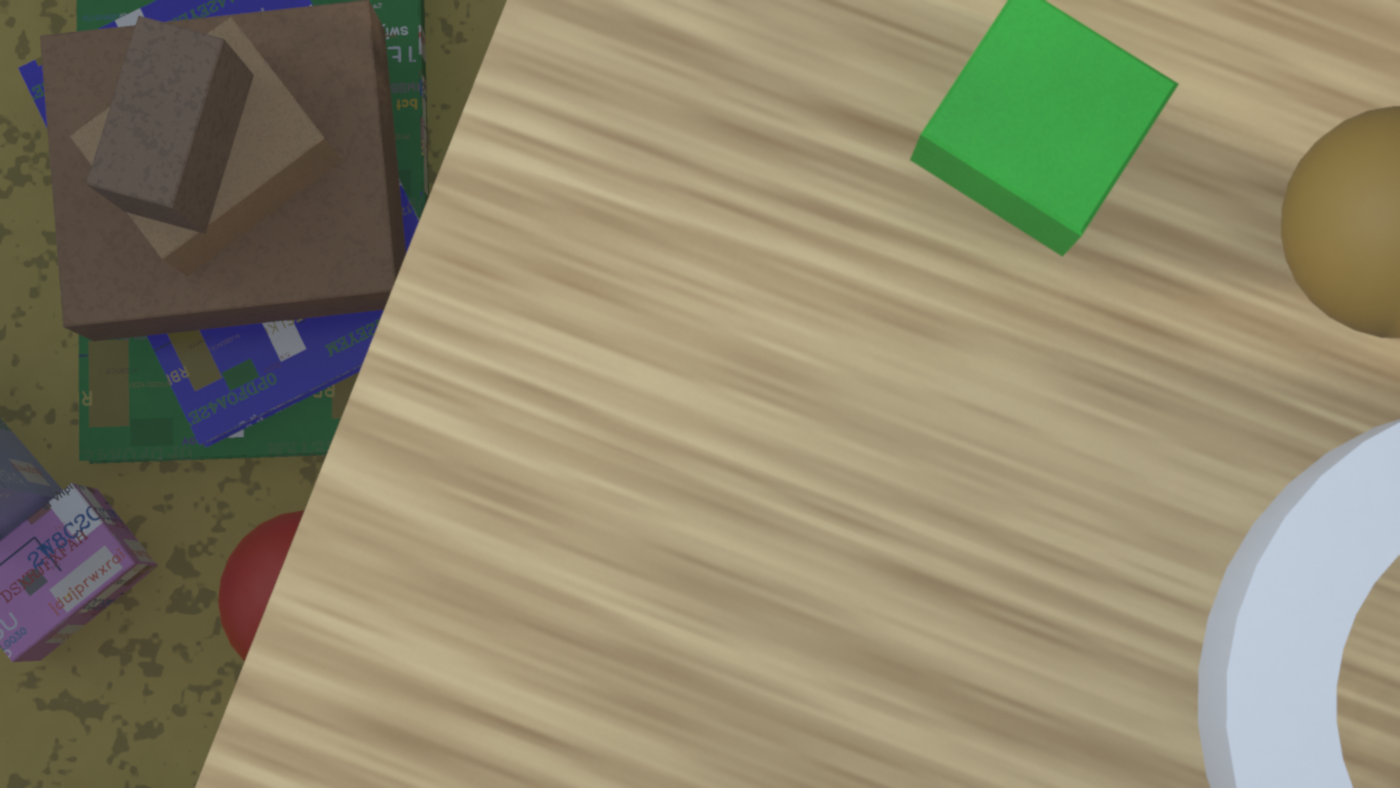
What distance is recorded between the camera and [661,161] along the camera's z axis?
438mm

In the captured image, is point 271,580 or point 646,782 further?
point 271,580

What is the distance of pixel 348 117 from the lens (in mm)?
972

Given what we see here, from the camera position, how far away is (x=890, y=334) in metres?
0.434

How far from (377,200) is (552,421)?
21.84 inches

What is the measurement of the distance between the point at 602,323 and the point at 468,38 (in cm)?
65.1

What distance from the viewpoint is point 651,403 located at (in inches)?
17.03

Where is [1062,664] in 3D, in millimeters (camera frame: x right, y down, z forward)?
(69, 51, 427)

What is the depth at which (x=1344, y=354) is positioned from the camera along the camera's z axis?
43.3 cm

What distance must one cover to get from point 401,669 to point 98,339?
62.3 centimetres

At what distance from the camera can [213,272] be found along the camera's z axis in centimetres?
96.6

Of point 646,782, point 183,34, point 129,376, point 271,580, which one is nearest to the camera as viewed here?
point 646,782

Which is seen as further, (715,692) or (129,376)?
(129,376)

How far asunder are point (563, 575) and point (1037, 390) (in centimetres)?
9.8

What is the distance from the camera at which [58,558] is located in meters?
0.993

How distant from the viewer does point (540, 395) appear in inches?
17.04

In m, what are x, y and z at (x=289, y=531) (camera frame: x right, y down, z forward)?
(-0.178, 0.060, 0.975)
